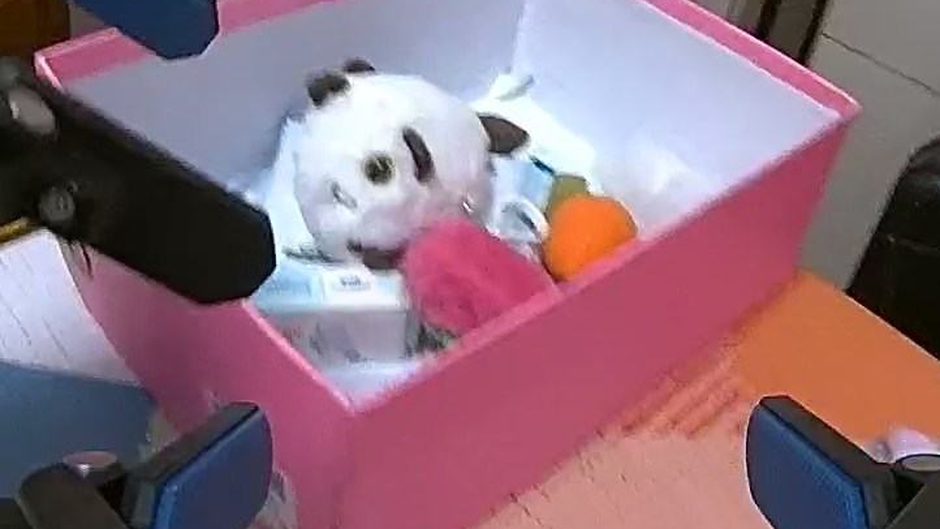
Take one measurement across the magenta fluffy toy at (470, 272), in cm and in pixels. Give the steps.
Physical size ≈ 4.3 cm
Edges: (409, 299), (519, 251)
Size in the image = √((519 − 409)² + (299 − 251)²) = 120 px
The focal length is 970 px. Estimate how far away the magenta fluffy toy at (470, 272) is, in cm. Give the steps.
Distance from the camera = focal length × physical size ÷ size in the image = 970 × 4.3 ÷ 120 = 34.8 cm
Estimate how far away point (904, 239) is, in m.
0.913
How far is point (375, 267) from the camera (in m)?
0.371
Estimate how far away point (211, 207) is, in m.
0.140
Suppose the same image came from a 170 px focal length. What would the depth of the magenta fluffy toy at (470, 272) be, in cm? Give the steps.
Distance from the camera = focal length × physical size ÷ size in the image = 170 × 4.3 ÷ 120 = 6.1 cm
